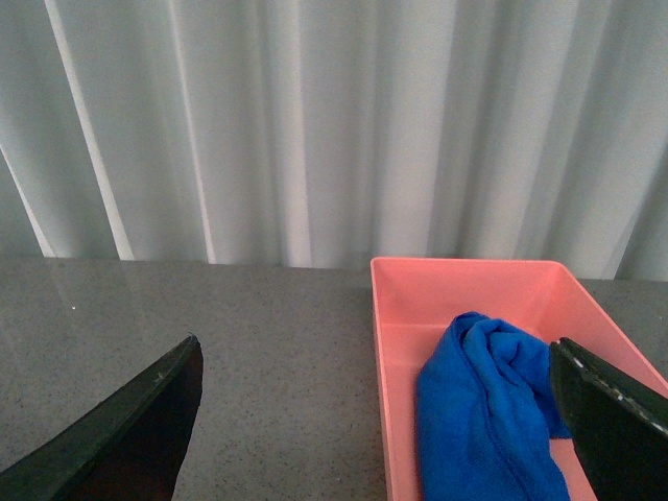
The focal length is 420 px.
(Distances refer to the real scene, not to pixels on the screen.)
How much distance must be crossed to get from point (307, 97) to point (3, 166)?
1.645 feet

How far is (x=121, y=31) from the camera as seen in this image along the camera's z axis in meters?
0.56

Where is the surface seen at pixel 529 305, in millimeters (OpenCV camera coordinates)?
(263, 67, 557)

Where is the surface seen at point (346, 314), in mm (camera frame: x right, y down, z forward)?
(16, 84, 592)

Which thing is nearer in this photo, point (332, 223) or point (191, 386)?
point (191, 386)

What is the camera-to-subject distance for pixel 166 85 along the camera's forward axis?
0.59 meters

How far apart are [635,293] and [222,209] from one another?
0.66m

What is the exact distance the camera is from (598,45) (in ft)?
1.70

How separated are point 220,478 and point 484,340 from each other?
0.28 meters

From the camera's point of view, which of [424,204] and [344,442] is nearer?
[344,442]

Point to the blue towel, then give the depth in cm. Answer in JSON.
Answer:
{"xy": [486, 407], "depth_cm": 36.7}

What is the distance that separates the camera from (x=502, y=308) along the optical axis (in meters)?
0.56

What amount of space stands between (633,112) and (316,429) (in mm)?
563

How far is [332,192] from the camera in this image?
25.60 inches

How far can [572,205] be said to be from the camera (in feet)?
2.10

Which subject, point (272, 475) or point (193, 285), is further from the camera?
point (193, 285)

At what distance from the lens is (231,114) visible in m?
0.60

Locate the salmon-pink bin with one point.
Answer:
(459, 282)

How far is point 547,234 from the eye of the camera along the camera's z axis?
0.68 metres
